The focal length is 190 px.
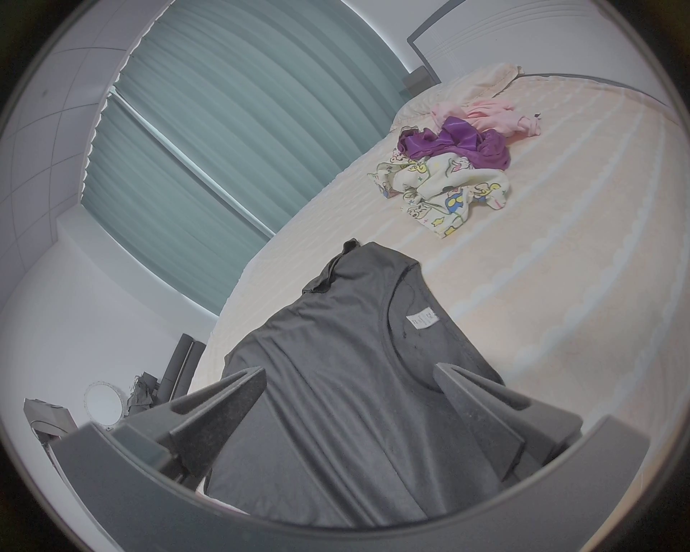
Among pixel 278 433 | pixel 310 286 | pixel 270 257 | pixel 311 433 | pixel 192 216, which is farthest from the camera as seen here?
pixel 192 216

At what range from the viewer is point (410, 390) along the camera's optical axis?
15.4 centimetres

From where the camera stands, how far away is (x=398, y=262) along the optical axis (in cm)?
25.7

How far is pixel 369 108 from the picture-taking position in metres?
1.13

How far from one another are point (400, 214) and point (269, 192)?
4.735 feet

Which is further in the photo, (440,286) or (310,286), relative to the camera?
(310,286)

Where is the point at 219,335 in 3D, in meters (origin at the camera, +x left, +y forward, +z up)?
(0.623, 0.797, -0.295)

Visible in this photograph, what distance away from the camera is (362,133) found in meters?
1.25

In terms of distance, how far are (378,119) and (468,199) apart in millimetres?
1491

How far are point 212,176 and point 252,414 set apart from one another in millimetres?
1763

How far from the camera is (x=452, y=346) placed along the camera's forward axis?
0.517 feet

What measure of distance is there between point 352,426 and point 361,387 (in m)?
0.04

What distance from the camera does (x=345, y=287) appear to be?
12.57 inches

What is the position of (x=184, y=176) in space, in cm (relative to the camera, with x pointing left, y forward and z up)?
(141.1, 119.5, 87.9)

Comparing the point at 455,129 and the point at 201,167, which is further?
the point at 201,167

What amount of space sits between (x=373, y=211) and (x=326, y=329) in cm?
30.3

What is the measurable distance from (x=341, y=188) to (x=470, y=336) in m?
0.83

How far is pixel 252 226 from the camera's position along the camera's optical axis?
1.60 meters

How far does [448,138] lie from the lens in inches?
10.76

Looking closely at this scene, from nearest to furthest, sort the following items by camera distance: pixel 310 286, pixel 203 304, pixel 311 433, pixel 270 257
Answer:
pixel 311 433
pixel 310 286
pixel 270 257
pixel 203 304

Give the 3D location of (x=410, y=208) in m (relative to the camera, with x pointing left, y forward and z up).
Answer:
(-0.126, 0.330, 0.129)

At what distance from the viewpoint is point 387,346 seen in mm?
201

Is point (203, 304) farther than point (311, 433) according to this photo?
Yes
